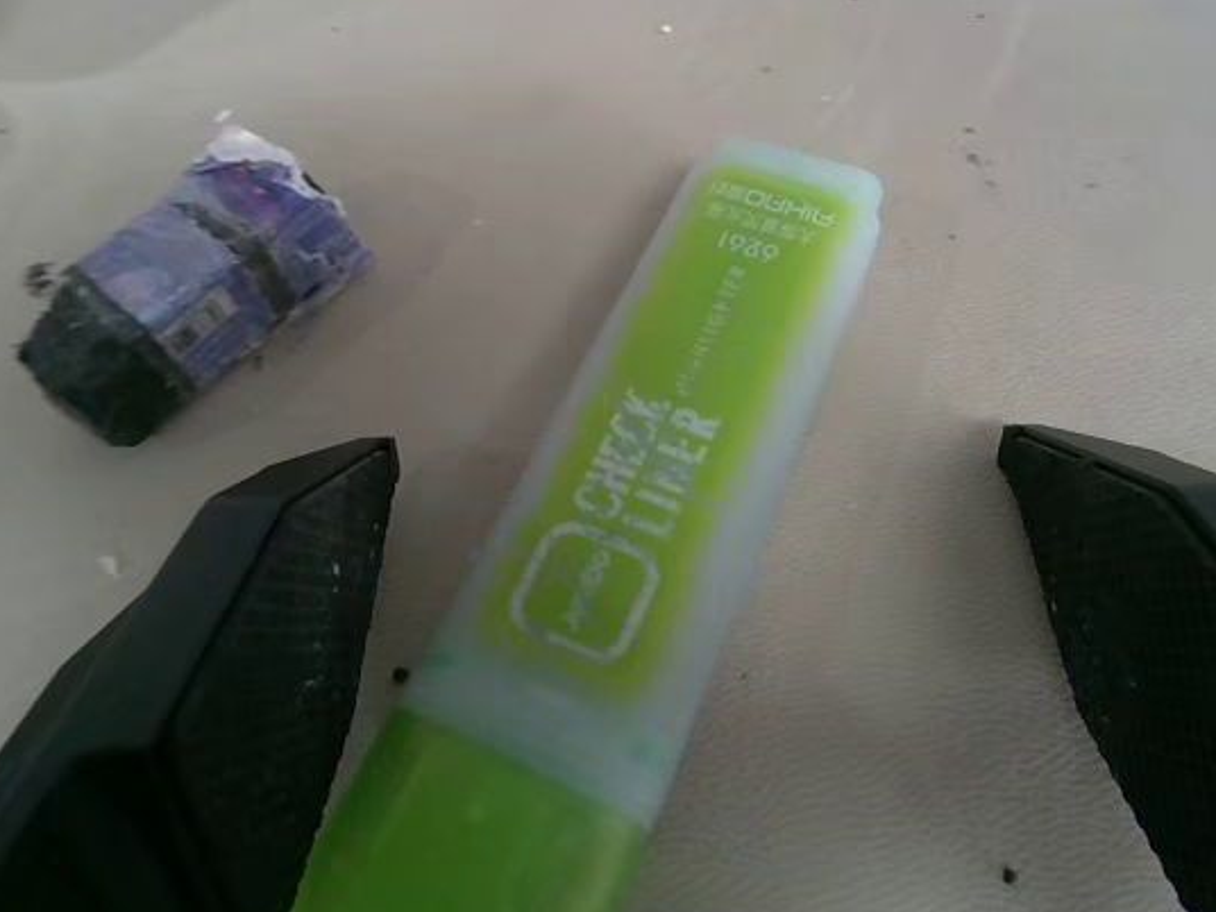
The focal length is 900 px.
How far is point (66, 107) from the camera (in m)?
0.136
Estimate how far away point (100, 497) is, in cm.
10.2
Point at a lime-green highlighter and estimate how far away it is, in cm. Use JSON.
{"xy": [500, 806], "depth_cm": 7.2}
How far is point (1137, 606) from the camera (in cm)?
7.5
